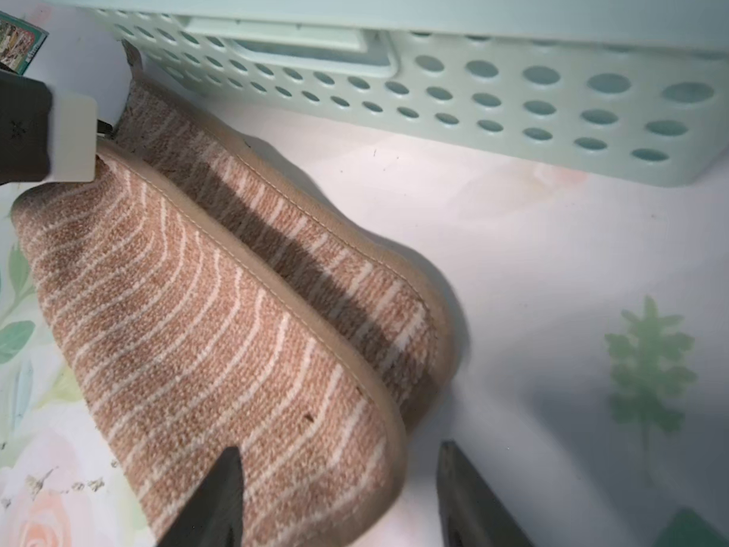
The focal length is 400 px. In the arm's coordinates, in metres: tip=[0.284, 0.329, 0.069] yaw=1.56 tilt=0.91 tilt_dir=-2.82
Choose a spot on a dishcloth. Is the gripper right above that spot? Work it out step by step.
Dishcloth: pixel (210, 364)
Where the gripper would land: (375, 443)
Error right in the image ≈ -0.072 m
Error up in the image ≈ 0.023 m
Image right, in the arm's axes = (cos(yaw), sin(yaw)) = (cos(1.56), sin(1.56)) = (0.011, 1.000)
Image up, in the arm's axes = (-sin(yaw), cos(yaw)) = (-1.000, 0.011)
Move = error right * image right + error up * image up = -0.072 * (0.011, 1.000) + 0.023 * (-1.000, 0.011) = (-0.024, -0.072) m
Target = tip + move = (0.284, 0.329) + (-0.024, -0.072) = (0.260, 0.257) m
Length of the move = sqrt((-0.024)^2 + (-0.072)^2) = 0.076 m
Lined up (within 0.02 m)? 0.076 >= 0.02, so no
